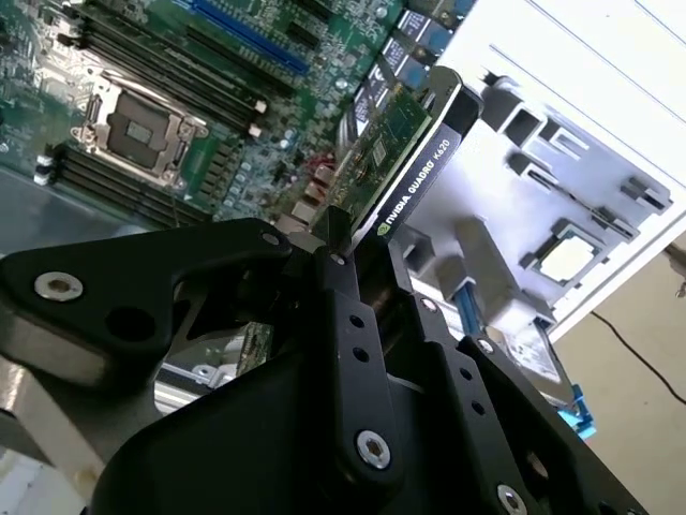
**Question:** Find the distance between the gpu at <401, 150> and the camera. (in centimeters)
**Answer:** 12.9 centimeters from the camera.

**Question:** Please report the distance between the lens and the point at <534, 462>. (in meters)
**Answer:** Roughly 0.088 meters.

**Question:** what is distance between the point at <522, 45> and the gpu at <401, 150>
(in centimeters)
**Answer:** About 28.6 centimeters apart.

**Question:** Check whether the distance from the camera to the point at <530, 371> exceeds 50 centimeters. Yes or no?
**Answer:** no

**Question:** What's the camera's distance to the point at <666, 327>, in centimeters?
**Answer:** About 162.9 centimeters.

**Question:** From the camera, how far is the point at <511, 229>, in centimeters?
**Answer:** It's about 42.7 centimeters away.

